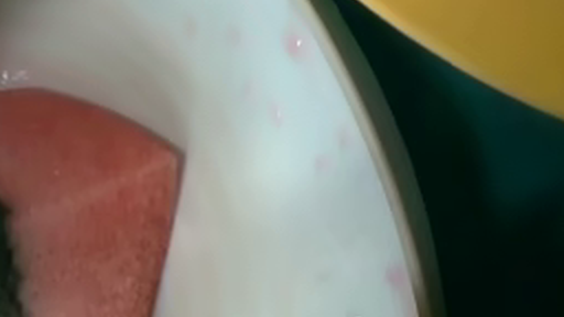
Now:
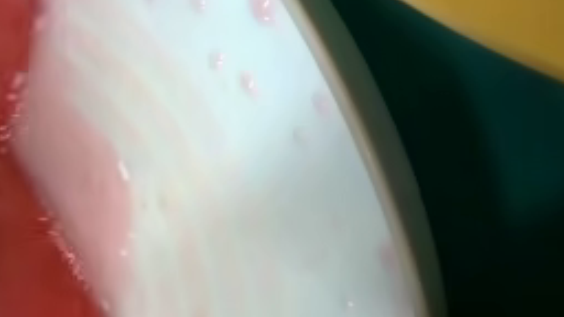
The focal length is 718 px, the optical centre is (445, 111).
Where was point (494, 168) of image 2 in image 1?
[490, 188]
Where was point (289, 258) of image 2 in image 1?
[303, 265]
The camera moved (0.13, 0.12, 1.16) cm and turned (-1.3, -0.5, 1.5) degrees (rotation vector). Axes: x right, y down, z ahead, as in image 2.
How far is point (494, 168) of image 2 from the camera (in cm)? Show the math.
In image 1: (490, 188)
Lens distortion: small
Without the rotation = (490, 188) rotated by (1.3, 0.5, -1.5) degrees = (498, 170)
Shift in x = 498 - 494 = 4 px, too small to triangulate
Estimated depth ~ 9.3 cm
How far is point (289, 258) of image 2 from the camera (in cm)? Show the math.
In image 1: (303, 265)
Lens distortion: small
Without the rotation = (303, 265) rotated by (1.3, 0.5, -1.5) degrees = (314, 251)
Shift in x = 314 - 289 = 25 px
Pixels from centre = 314 - 445 = -131 px
Depth = (focal length * move right - pixels from centre * move ahead) / shift = (718 * 0.13 - (-131) * 1.16) / 25 = (93.34 - (-151.96)) / 25 = 245.3 / 25 = 9.8 cm
